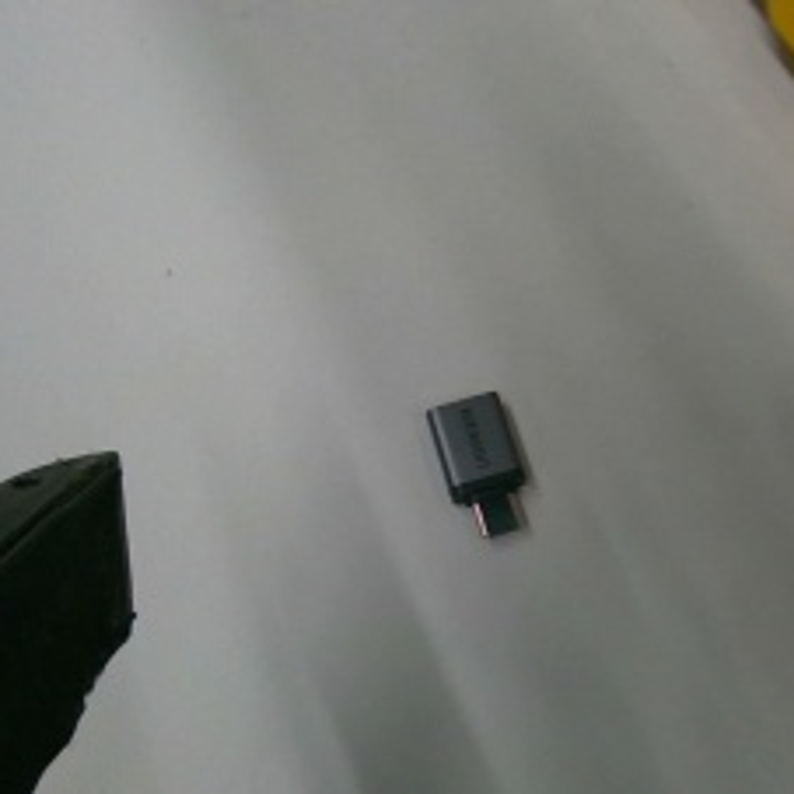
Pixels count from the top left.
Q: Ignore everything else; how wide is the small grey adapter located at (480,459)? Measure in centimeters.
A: Close to 1.4 cm.
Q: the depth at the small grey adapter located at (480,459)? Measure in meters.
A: That's 0.142 m.
